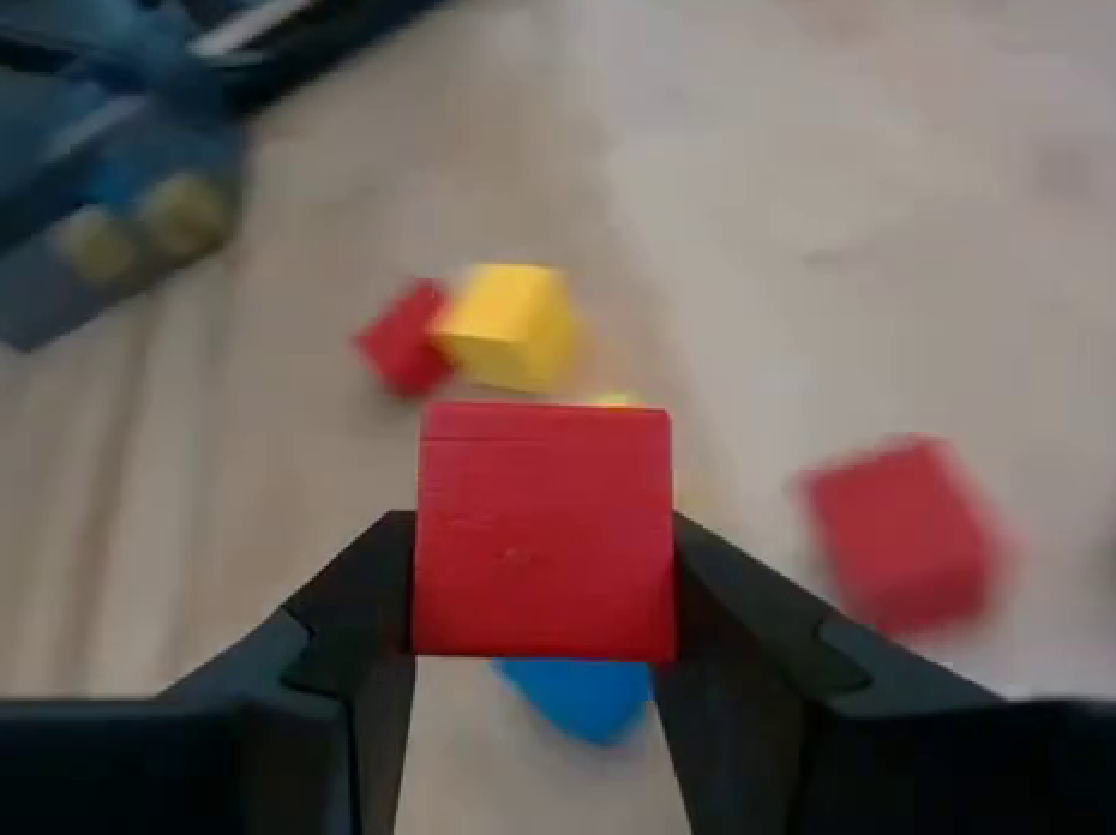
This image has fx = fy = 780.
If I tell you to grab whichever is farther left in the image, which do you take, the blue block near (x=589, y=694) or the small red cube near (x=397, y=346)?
the small red cube
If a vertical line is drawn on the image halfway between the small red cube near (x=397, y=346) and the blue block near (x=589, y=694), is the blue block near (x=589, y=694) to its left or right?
right
